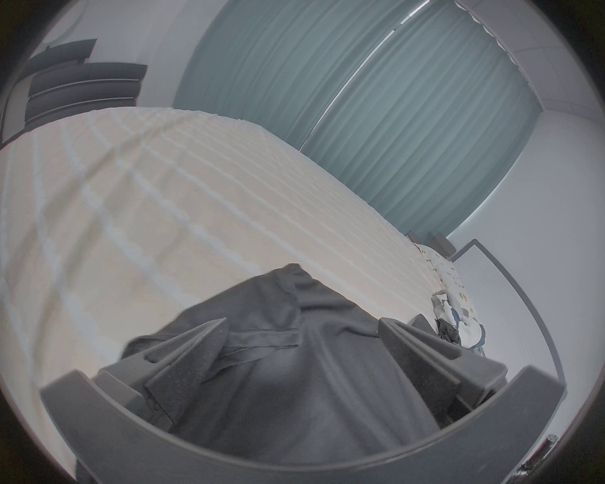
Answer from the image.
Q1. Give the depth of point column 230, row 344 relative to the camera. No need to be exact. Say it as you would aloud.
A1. one hundred sixteen millimetres

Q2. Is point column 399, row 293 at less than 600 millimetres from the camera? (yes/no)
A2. yes

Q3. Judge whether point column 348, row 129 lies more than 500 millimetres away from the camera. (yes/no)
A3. yes

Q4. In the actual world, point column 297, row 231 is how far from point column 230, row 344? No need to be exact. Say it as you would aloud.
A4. two hundred twenty-five millimetres

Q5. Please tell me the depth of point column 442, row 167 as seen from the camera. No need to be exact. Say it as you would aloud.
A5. one thousand eighty-three millimetres

